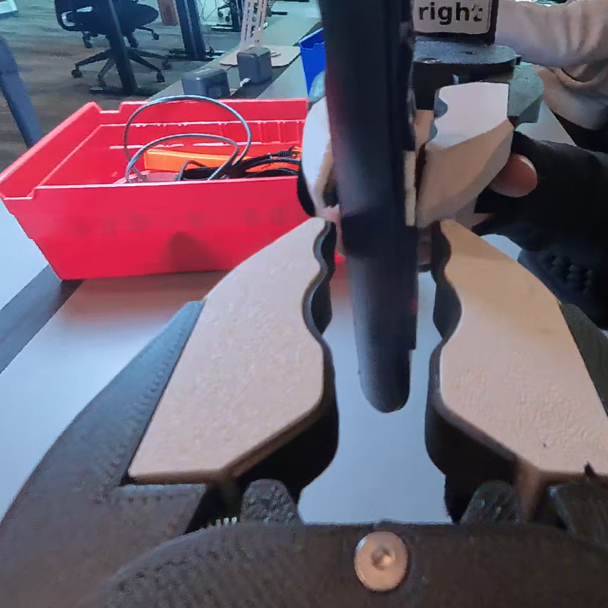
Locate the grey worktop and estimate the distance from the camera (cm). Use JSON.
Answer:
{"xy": [19, 409], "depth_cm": 35.8}

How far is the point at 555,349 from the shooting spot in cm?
7.7

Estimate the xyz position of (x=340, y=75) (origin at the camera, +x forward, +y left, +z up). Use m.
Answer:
(0.090, -0.008, 0.049)

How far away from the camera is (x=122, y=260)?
1.453ft

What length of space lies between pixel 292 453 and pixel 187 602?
2.4 centimetres

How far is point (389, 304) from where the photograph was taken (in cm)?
12.4

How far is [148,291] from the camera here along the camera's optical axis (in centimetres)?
44.1

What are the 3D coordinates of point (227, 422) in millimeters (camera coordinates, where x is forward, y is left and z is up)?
(75, 11, -17)

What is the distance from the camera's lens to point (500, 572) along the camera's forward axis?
4.9 cm

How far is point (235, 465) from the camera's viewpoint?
0.069 m

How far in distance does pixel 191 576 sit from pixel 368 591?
0.063ft

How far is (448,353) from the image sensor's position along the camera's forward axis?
0.262ft

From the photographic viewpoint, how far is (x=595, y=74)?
804mm
